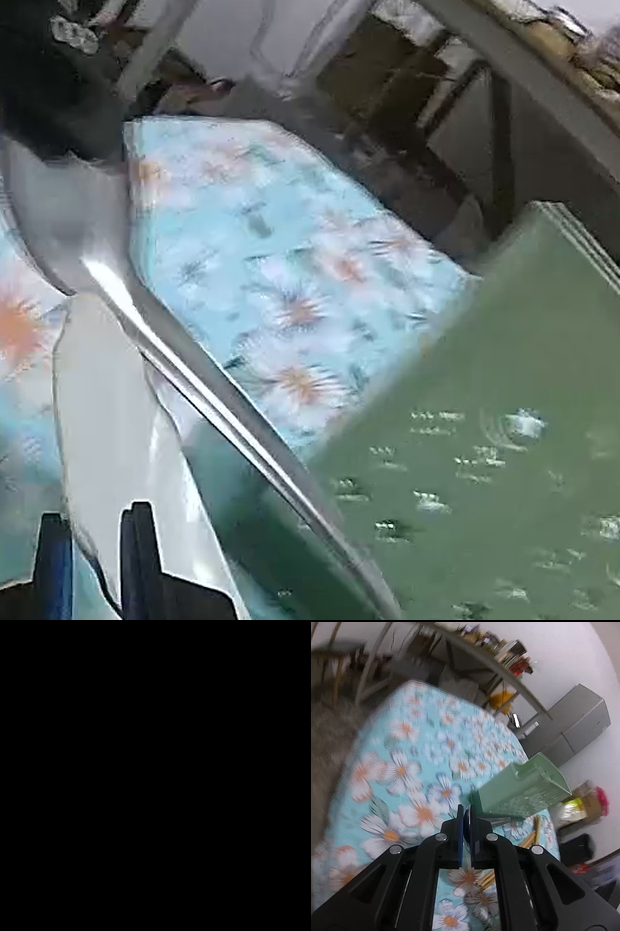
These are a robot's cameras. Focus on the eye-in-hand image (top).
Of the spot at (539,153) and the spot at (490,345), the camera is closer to the spot at (490,345).
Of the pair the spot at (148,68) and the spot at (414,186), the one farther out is the spot at (414,186).
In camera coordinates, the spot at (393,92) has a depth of 1.7 m.
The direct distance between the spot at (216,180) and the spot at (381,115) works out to 1.4 m.
